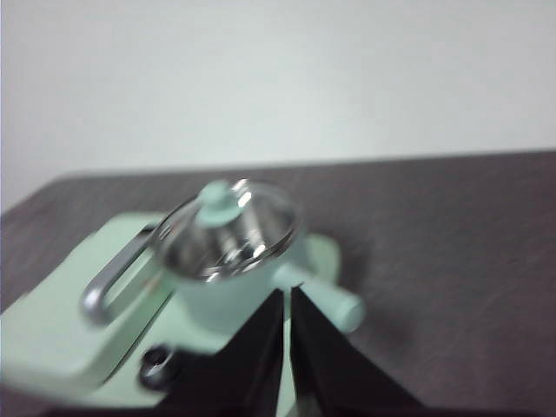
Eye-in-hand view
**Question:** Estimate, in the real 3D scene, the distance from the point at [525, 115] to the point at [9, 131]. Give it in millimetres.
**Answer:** 1150

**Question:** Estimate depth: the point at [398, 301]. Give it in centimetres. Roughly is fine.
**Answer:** 46

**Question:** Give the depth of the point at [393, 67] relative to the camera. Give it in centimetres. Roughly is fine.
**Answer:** 66

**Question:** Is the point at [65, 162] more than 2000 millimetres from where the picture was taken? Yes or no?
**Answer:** No

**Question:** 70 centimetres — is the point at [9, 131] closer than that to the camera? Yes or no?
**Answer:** No

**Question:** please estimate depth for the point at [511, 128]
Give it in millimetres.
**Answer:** 658

